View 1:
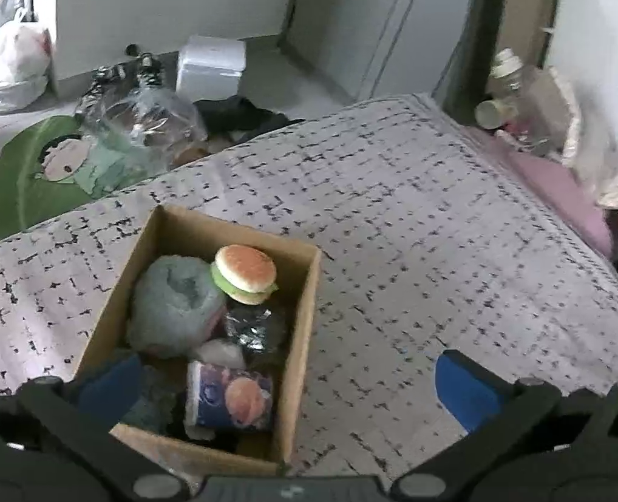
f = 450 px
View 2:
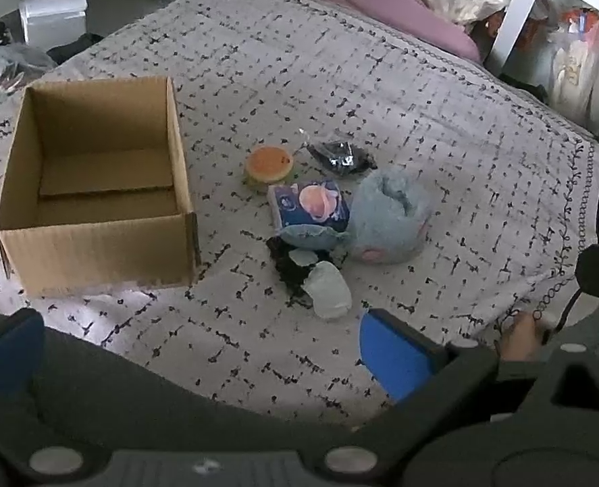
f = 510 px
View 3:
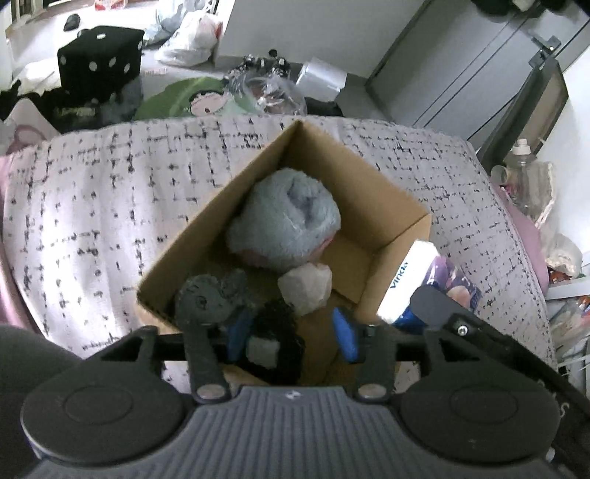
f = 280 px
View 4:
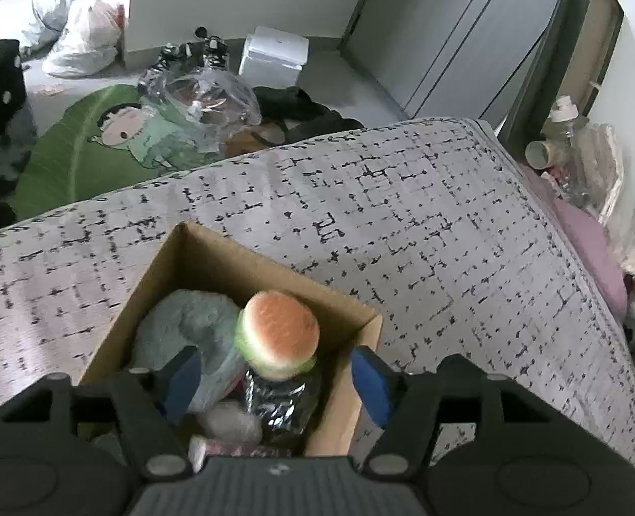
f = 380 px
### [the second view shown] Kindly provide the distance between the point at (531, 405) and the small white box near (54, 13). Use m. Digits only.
1.529

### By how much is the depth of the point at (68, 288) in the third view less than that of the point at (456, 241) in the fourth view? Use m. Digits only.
0.264

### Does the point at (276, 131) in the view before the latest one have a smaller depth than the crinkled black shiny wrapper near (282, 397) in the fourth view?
No.

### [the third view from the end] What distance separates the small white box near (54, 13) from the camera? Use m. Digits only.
1.222

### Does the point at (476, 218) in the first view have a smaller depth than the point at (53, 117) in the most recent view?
Yes.

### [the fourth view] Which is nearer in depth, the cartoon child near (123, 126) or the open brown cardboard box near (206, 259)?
open brown cardboard box

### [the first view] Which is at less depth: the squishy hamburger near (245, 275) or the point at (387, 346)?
squishy hamburger near (245, 275)

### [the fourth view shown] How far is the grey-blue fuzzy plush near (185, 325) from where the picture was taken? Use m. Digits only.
0.227

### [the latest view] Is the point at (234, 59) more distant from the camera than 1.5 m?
No.

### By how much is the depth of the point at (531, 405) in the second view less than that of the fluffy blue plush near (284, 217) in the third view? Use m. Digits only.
0.123

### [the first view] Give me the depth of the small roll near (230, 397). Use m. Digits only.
0.330

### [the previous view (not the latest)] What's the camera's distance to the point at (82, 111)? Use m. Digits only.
0.686

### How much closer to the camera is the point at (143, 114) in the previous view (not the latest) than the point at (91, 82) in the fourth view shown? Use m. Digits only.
0.160

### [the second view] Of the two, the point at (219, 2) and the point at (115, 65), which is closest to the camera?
point at (115, 65)

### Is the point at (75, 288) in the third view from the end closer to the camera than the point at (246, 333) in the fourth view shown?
No.

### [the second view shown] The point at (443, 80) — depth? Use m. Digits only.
0.718

